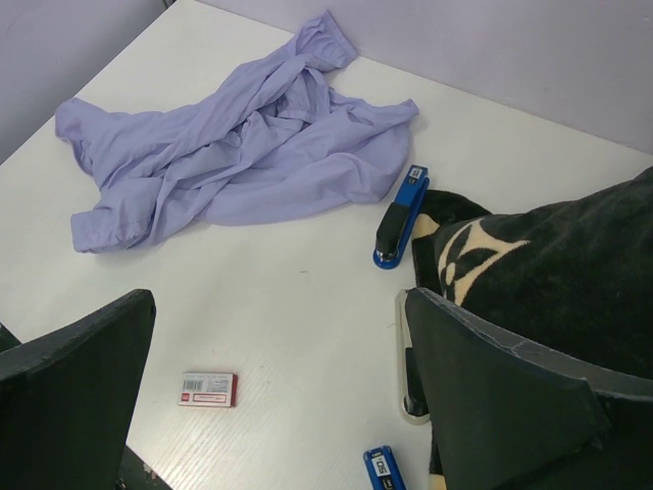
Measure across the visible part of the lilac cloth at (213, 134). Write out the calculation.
True span: about 47.9 cm
Opposite edges: (78, 163), (367, 103)
Span in pixels = sqrt((367 - 78)^2 + (163 - 103)^2) = 295 px
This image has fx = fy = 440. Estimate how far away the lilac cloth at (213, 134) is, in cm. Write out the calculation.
Distance from the camera = focal length * true span / span in pixels = 440 * 47.9 / 295 = 71.4 cm
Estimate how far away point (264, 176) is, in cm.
65.7
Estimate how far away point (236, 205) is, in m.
0.640
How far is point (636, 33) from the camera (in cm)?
49.6
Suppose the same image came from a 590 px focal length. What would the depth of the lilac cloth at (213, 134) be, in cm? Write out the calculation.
Distance from the camera = focal length * true span / span in pixels = 590 * 47.9 / 295 = 95.8 cm
